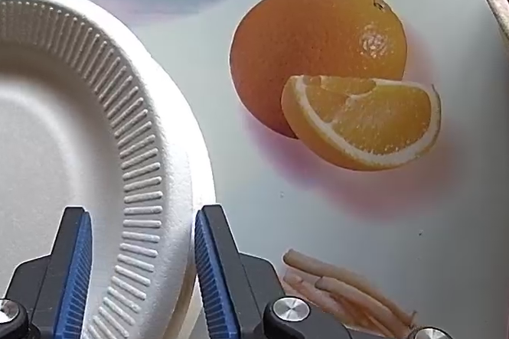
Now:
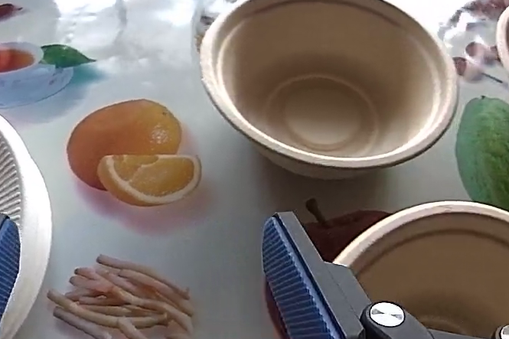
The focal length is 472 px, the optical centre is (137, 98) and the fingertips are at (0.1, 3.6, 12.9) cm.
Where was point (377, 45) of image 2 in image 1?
out of view
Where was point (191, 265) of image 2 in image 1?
[425, 273]
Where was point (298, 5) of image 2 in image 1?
out of view
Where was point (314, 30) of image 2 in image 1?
out of view
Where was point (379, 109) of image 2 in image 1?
out of view
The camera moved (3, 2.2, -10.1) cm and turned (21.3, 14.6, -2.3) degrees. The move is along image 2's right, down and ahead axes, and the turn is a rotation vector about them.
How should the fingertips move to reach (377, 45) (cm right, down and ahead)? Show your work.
Match in image 1: out of view, so can't triangulate
Depth by eye ≈ 24.4 cm
Right of the camera ≈ 13.7 cm
Down from the camera ≈ -3.0 cm
Offset = (right, down, depth) - fingertips = (13.7, -3.0, 24.4) - (0.1, 3.6, 12.9) = (13.6, -6.6, 11.5) cm
Between the fingers? no
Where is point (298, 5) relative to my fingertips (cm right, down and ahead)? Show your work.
Match in image 1: out of view, so can't triangulate
Depth by eye ≈ 25.9 cm
Right of the camera ≈ 9.4 cm
Down from the camera ≈ -5.4 cm
Offset = (right, down, depth) - fingertips = (9.4, -5.4, 25.9) - (0.1, 3.6, 12.9) = (9.3, -9.0, 13.0) cm
Between the fingers? no
